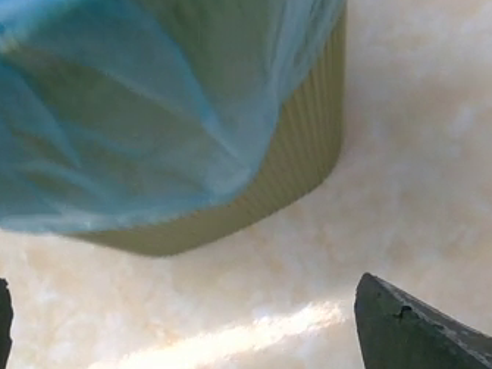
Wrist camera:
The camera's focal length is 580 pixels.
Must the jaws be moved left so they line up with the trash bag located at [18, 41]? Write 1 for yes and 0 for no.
1
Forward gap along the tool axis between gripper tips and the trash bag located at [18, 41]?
3.5 cm.
